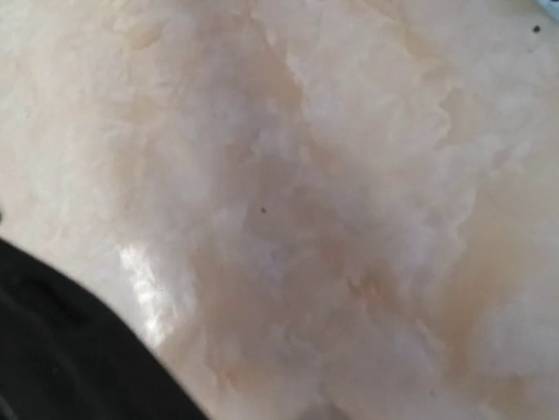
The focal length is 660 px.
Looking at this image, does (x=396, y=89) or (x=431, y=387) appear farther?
(x=396, y=89)

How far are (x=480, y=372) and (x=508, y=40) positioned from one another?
118mm

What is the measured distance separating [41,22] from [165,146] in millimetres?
108

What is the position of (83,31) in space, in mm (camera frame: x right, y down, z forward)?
(-91, -84, 294)

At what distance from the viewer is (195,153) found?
254 millimetres

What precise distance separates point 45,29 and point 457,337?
23.5 centimetres

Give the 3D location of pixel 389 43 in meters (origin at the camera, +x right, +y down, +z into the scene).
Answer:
(0.042, -0.063, 0.245)

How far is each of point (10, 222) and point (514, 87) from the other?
0.687 feet

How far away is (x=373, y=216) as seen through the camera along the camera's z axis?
22.5 centimetres

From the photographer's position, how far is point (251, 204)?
0.24 metres

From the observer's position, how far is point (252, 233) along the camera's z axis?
0.24 m

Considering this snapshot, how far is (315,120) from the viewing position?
0.24m

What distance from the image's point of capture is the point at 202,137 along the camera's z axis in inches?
10.06

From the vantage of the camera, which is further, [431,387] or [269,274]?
[269,274]

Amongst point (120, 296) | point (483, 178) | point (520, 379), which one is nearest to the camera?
point (520, 379)

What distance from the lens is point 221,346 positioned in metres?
0.23

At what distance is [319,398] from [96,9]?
0.20 metres

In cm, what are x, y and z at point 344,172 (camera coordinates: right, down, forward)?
(2.3, -1.3, 23.4)

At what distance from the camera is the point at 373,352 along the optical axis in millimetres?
210

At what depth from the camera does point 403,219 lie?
222 millimetres

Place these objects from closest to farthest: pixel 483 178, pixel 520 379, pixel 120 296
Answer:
pixel 520 379, pixel 483 178, pixel 120 296

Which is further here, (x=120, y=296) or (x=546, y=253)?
(x=120, y=296)

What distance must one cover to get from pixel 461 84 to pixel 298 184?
0.07m
